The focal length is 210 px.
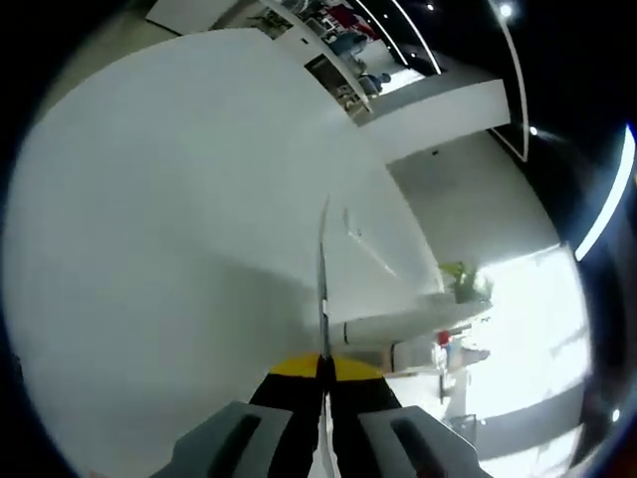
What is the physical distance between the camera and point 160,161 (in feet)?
0.387

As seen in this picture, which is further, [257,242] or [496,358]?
[496,358]

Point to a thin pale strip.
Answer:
(322,279)

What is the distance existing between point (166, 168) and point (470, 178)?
3.194 m

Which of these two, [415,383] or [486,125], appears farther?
[486,125]

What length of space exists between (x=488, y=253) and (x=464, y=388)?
1540 millimetres

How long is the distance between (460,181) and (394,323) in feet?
9.999

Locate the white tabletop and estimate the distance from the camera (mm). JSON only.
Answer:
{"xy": [179, 249], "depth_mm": 125}

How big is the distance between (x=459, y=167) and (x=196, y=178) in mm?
3281

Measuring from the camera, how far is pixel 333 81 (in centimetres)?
203.0

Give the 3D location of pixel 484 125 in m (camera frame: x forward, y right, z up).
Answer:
(1.663, 1.930, 1.664)

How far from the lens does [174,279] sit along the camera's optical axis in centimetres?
11.7

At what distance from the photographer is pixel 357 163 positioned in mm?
536

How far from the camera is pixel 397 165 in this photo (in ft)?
9.905

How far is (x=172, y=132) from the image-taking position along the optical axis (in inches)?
5.03

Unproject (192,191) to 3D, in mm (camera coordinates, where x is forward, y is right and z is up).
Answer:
(143, -113, 57)

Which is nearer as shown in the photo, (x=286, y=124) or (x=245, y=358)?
(x=245, y=358)

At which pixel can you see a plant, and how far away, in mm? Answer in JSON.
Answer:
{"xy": [464, 280], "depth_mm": 894}

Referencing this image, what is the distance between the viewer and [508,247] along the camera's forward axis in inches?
71.37

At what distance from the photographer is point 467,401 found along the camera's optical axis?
1545 mm
